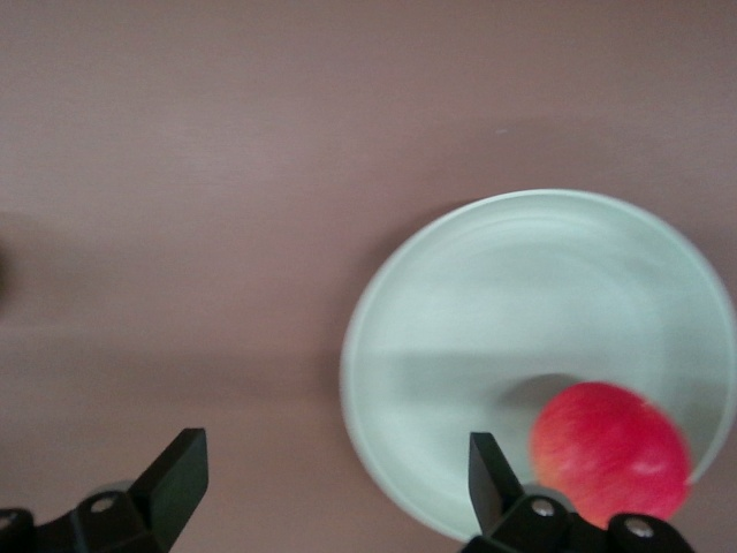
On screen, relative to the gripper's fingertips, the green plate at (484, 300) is higher.
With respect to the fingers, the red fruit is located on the right.
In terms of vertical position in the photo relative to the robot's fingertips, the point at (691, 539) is further down.
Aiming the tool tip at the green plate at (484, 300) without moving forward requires 8.1 cm right and 3.3 cm up.
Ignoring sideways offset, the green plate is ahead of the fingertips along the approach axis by 11.5 cm.
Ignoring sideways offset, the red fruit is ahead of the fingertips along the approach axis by 5.4 cm.
